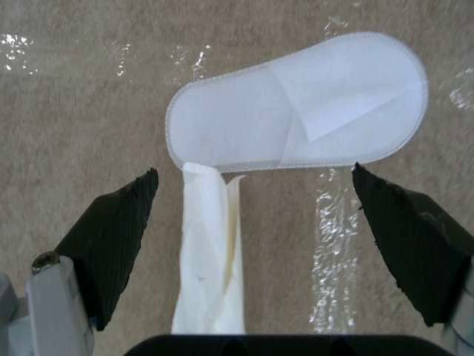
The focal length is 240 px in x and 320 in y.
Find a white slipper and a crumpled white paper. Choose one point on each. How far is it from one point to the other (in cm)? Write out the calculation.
White slipper: at (296, 103), depth ≈ 26.3 cm
Crumpled white paper: at (210, 257), depth ≈ 21.1 cm
Offset across the image ≈ 14.4 cm
Depth offset = 26.3 - 21.1 = 5.2 cm
Distance = √(offset across the image² + depth offset²) = √(14.4² + 5.2²) = 15.3 cm
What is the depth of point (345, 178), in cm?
25.3
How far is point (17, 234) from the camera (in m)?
0.29
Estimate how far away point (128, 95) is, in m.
0.30
